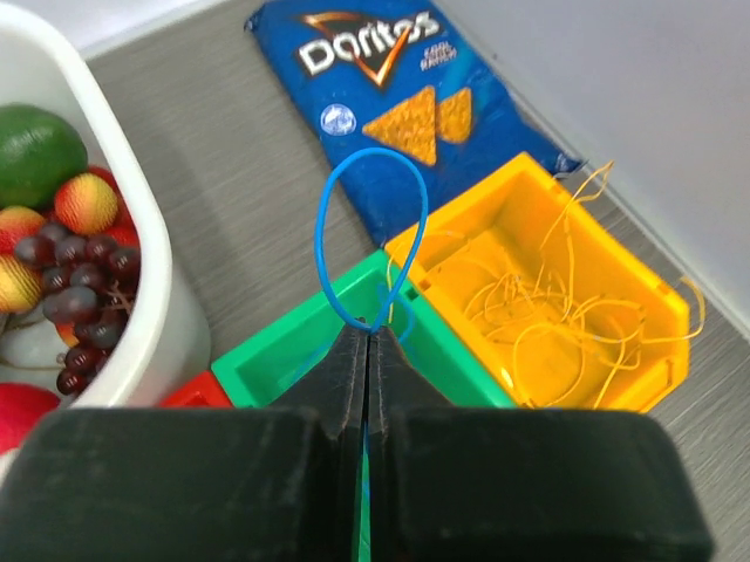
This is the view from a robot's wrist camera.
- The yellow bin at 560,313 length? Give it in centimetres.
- 18 centimetres, roughly.
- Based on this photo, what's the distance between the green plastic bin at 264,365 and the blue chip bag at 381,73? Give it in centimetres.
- Estimated: 27 centimetres.
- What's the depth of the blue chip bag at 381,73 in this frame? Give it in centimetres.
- I'd estimate 40 centimetres.
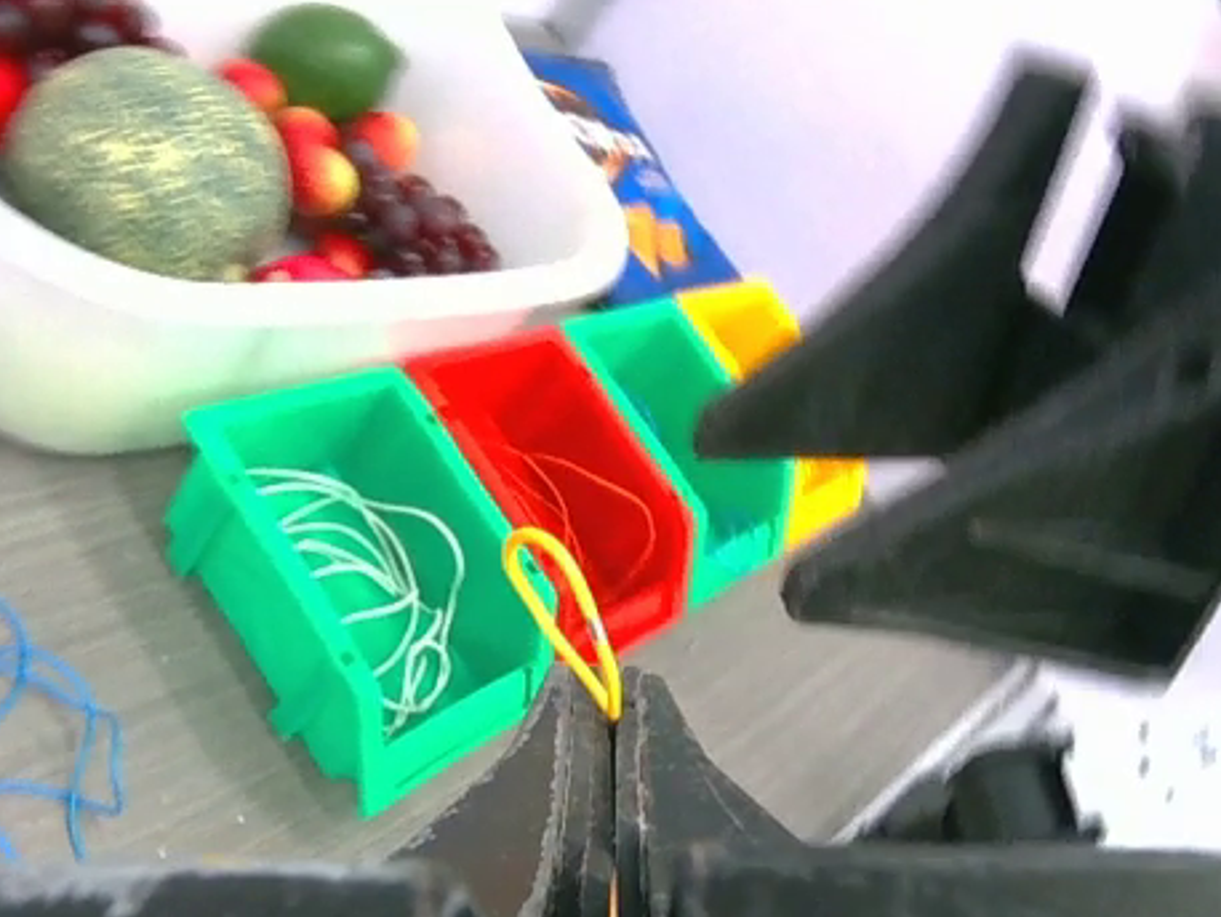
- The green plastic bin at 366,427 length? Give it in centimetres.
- 18 centimetres, roughly.
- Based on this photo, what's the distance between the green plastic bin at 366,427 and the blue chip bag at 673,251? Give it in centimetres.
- Estimated: 41 centimetres.
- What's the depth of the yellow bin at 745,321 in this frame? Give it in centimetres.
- I'd estimate 77 centimetres.
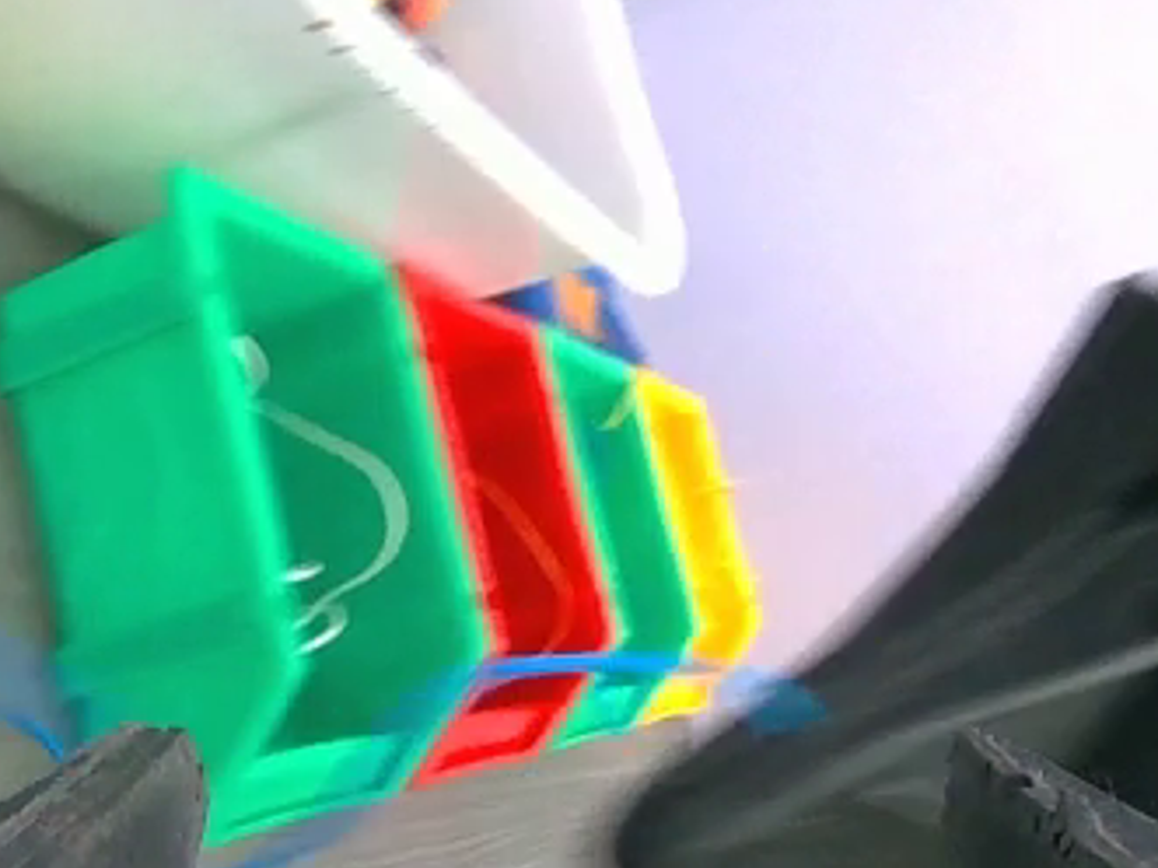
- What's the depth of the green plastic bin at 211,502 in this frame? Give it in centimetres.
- I'd estimate 36 centimetres.
